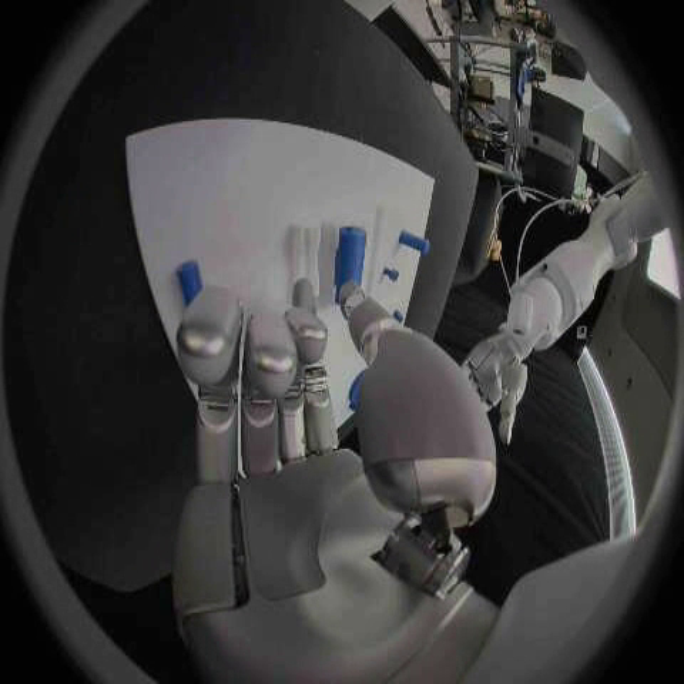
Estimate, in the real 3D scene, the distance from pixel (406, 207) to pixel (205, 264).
roughly 259 millimetres
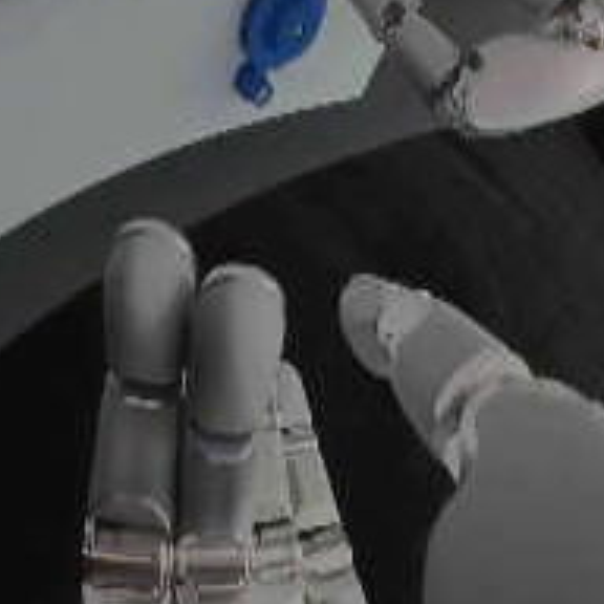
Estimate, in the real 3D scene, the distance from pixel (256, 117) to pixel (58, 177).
roughly 154 millimetres
